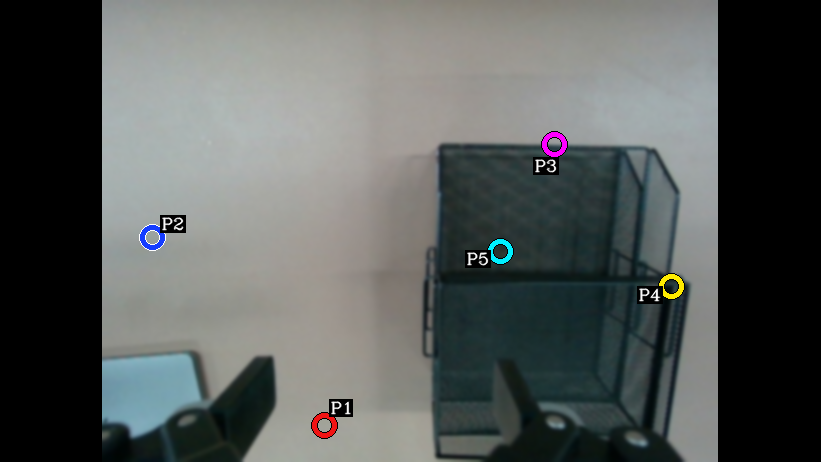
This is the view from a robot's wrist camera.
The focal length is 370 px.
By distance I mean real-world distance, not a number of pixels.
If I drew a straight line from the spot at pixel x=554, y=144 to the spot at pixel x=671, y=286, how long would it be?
They're about 8.5 in apart.
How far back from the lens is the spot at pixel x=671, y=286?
Somewhere near 14.9 in.
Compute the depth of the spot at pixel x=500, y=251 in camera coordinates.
I'd say 20.0 in.
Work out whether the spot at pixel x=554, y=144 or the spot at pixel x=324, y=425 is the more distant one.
That's the spot at pixel x=324, y=425.
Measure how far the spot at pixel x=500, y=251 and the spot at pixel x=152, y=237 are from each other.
Somewhere around 18.8 in.
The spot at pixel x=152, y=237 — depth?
That's 20.0 in.
